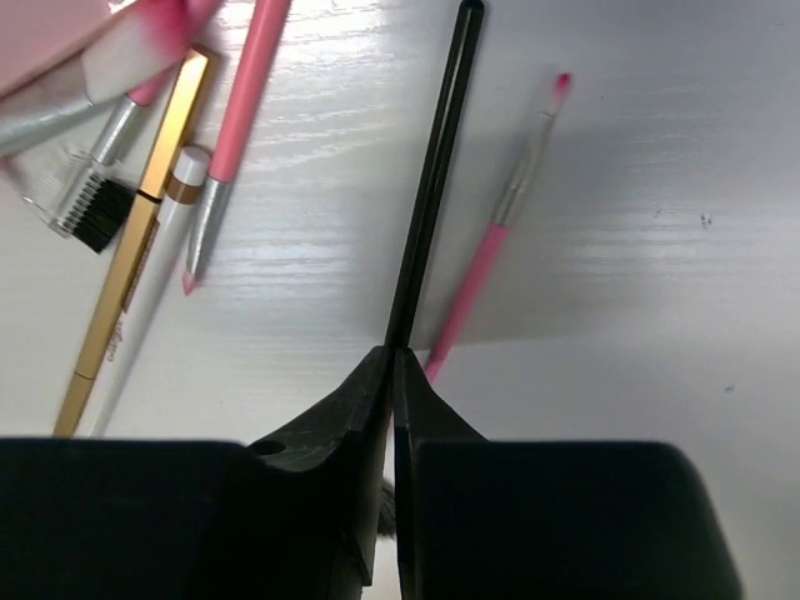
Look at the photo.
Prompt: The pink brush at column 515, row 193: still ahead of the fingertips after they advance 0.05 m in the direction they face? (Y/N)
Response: N

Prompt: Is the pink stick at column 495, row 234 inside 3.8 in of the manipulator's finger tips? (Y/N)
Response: Y

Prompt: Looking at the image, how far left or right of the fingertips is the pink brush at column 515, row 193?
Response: 33 mm to the right

